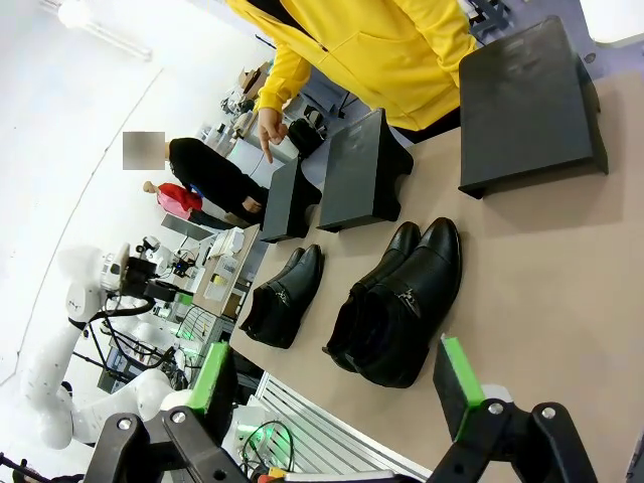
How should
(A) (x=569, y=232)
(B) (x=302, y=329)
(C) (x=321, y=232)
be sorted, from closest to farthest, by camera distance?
(A) (x=569, y=232), (B) (x=302, y=329), (C) (x=321, y=232)

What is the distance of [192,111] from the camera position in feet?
18.656

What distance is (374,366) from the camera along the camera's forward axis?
463mm

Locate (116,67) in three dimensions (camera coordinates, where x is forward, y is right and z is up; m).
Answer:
(4.876, -3.453, 3.019)

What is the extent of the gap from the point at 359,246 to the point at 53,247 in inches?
203.98

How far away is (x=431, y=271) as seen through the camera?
50.0cm

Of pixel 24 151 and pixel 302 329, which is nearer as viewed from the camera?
pixel 302 329

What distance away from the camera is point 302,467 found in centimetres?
80.4

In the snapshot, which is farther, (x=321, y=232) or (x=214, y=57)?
(x=214, y=57)

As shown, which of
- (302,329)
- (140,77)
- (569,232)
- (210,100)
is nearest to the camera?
(569,232)

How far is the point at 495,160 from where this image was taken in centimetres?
44.8

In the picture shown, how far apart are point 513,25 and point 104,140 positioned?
5529 mm

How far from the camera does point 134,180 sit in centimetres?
503.0

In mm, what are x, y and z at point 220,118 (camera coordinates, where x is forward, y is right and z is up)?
(5991, -1800, 2301)

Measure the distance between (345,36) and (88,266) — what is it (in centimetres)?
78.0

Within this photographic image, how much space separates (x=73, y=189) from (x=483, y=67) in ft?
18.443

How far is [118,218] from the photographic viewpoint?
189.64 inches

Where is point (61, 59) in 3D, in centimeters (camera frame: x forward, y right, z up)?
(429.0, -428.7, 310.0)

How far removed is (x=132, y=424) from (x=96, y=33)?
23.202ft

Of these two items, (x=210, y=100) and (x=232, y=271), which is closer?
(x=232, y=271)

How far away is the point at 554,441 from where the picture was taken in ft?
0.241

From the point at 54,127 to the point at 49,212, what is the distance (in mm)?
1349

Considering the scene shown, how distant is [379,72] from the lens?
802 mm
